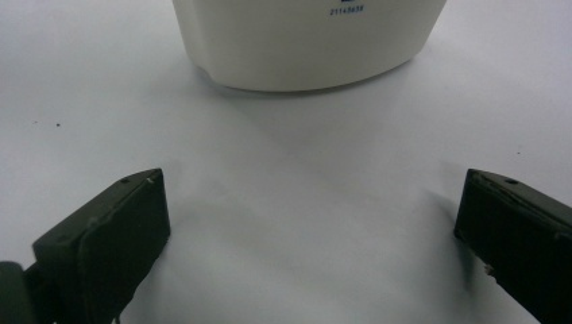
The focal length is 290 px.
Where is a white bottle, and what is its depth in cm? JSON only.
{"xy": [269, 45], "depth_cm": 9.5}
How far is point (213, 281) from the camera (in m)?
0.09
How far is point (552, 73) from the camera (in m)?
0.12
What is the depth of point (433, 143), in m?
0.11
